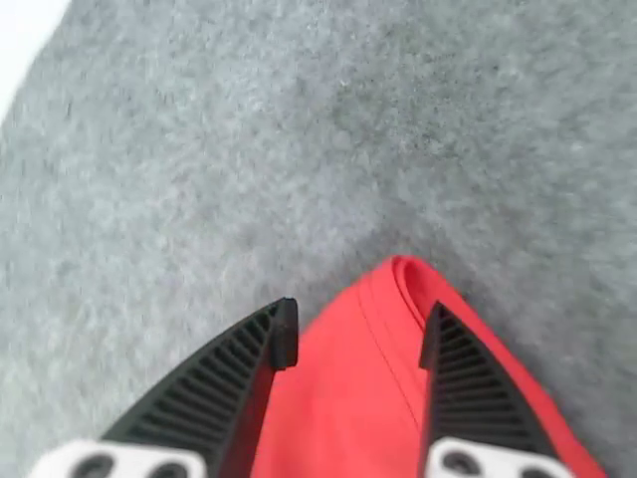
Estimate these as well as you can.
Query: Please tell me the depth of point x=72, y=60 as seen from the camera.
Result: About 25.4 cm.
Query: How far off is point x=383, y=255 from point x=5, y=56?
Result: About 24.1 cm.
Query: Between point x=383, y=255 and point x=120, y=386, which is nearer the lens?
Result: Point x=383, y=255.
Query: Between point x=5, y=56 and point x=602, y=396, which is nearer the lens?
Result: Point x=602, y=396.
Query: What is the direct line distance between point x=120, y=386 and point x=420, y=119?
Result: About 20.8 cm.
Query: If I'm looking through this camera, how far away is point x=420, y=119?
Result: About 19.5 cm.
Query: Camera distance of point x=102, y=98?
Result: About 24.8 cm.
